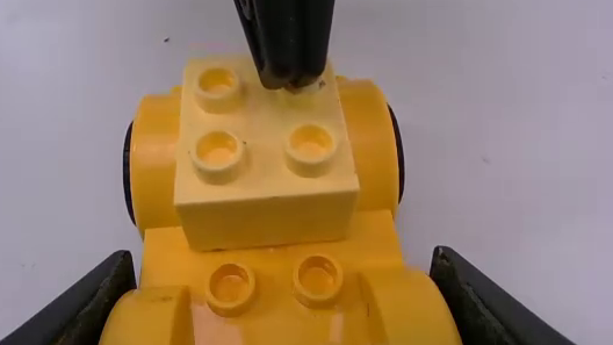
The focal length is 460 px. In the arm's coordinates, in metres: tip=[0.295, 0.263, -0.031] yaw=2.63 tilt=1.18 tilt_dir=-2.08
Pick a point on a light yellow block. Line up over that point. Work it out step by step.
Light yellow block: at (264, 173)
Going straight down, the gripper lands at: (285, 275)
Gap right in the picture: about -0.003 m
Gap up in the picture: about 0.007 m
Picture right, in the arm's axes = (cos(yaw), sin(yaw)) = (cos(2.63), sin(2.63)) = (-0.872, 0.490)
Picture up, in the arm's axes = (-sin(yaw), cos(yaw)) = (-0.490, -0.872)
Move = gap right * picture right + gap up * picture up = -0.003 * (-0.872, 0.490) + 0.007 * (-0.490, -0.872) = (-0.001, -0.008) m
New position = tip + move = (0.295, 0.263) + (-0.001, -0.008) = (0.294, 0.255) m
Distance to move = sqrt((-0.001)^2 + (-0.008)^2) = 0.008 m
Lined up before moving (within 0.02 m)? 0.008 < 0.02, so yes
